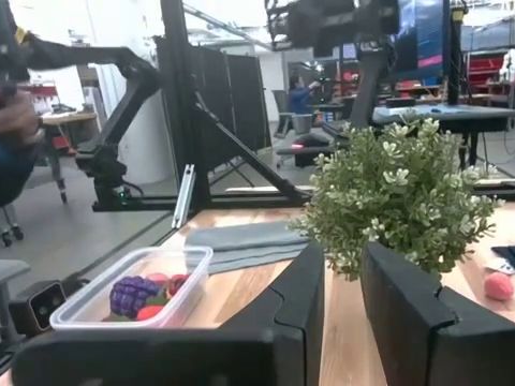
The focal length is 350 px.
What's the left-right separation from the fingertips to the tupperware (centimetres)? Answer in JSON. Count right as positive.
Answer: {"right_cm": -25.7}
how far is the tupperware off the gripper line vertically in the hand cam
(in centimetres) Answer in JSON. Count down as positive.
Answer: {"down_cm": 19.2}
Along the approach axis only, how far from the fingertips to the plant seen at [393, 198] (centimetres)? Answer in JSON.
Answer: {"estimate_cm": 18.1}
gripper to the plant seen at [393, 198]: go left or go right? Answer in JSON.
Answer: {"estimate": "right"}
